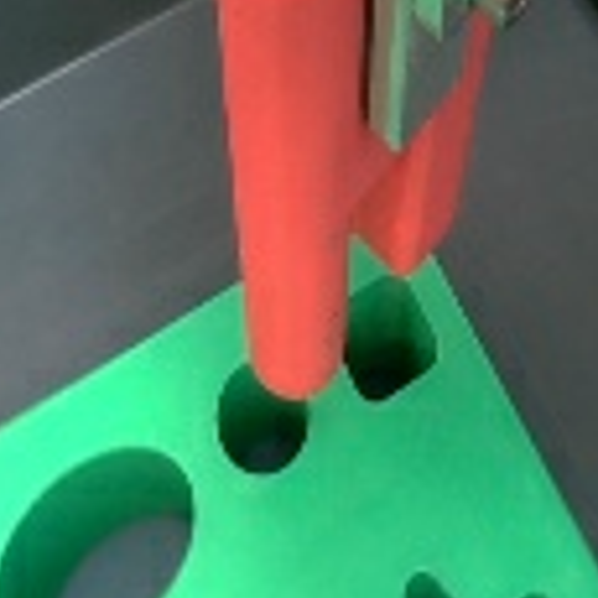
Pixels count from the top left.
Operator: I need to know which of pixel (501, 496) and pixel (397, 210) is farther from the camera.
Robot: pixel (501, 496)
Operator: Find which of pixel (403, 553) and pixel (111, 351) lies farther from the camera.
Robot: pixel (111, 351)
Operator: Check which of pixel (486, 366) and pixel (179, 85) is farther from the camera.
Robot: pixel (179, 85)
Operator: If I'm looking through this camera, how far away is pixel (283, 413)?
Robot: 266 millimeters
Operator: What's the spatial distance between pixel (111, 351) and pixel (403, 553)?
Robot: 129 millimeters
